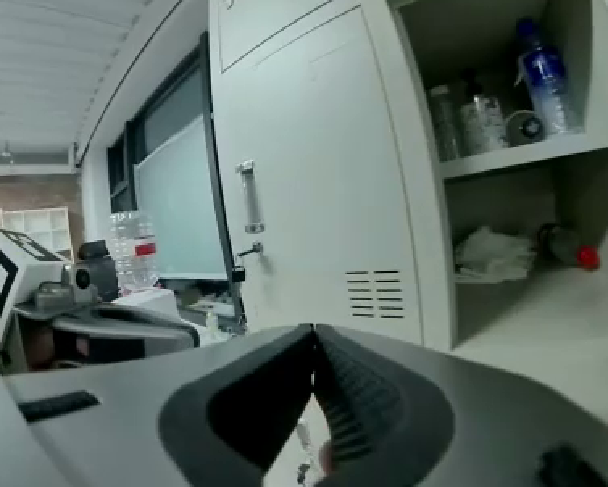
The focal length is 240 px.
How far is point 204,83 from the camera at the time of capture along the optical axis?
4.760 ft

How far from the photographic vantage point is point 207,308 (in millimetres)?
2050

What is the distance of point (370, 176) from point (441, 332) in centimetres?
19.1

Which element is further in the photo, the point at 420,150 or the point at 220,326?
the point at 220,326

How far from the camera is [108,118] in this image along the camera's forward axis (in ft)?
7.635

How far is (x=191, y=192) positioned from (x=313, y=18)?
188.1 centimetres

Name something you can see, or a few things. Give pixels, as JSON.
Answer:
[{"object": "shelf", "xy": [539, 154]}, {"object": "water bottle", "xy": [539, 83]}]

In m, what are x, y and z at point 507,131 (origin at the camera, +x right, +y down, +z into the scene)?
(0.339, -0.174, 0.302)

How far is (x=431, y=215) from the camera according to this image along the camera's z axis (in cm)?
22.7

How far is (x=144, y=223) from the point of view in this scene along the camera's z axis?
130.1 cm

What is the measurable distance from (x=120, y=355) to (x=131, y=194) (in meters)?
3.177

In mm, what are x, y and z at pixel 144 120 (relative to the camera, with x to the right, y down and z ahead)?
(-1957, -1422, 2402)

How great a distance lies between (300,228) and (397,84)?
0.210 m

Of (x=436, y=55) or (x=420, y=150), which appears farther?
(x=436, y=55)

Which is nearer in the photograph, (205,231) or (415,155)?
(415,155)

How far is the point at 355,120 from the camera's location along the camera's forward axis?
0.248 m

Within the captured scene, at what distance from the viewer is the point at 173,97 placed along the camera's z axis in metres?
1.954

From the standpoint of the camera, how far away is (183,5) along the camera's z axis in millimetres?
1114
